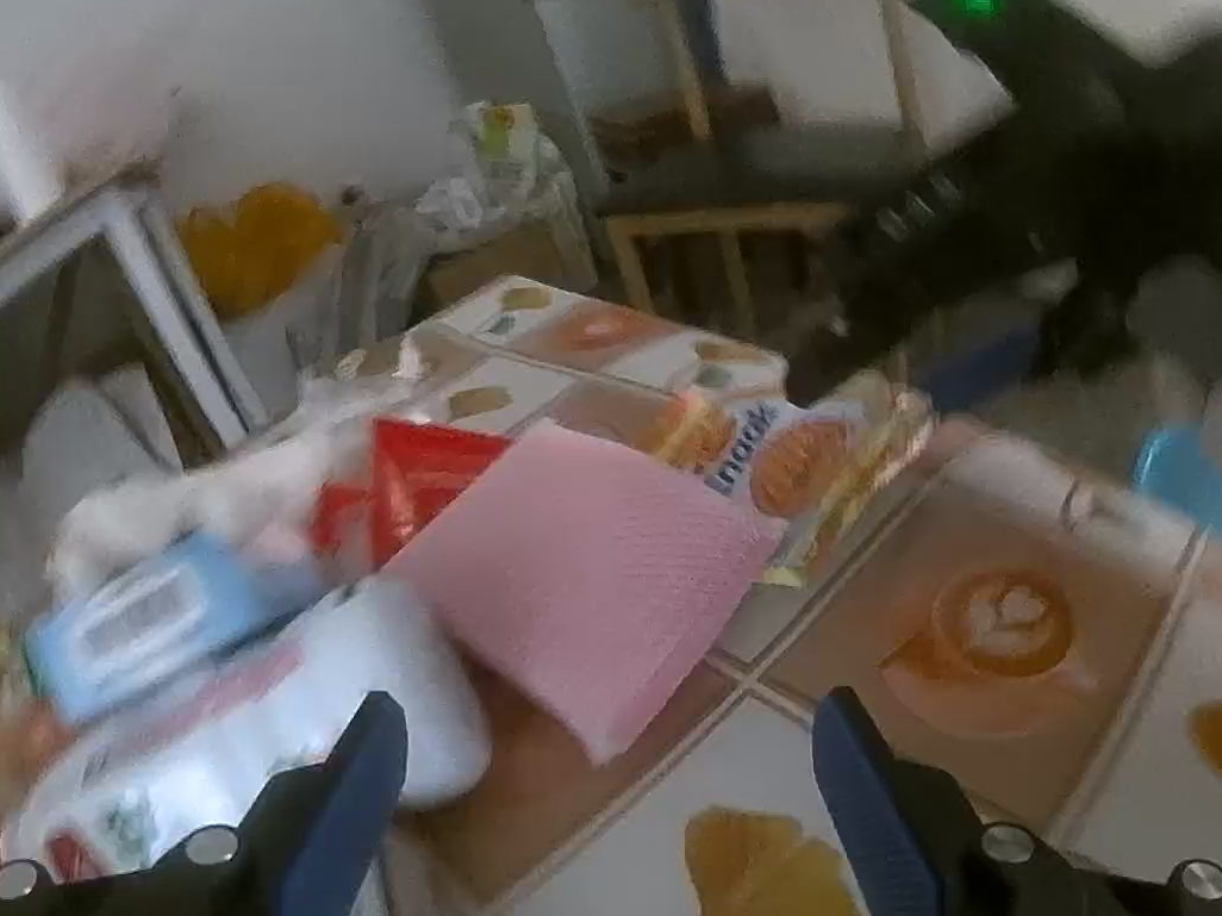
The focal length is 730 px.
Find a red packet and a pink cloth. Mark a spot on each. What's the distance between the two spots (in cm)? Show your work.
Red packet: at (419, 463), depth ≈ 27.3 cm
Pink cloth: at (585, 571), depth ≈ 21.0 cm
Gap in the image plane ≈ 7.5 cm
Depth gap = 27.3 - 21.0 = 6.3 cm
Straight-line distance = sqrt(gap in the image plane^2 + depth gap^2) = sqrt(7.5^2 + 6.3^2) = 9.8 cm
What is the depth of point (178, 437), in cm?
133.1
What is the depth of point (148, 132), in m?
0.673
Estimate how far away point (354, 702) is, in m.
0.164
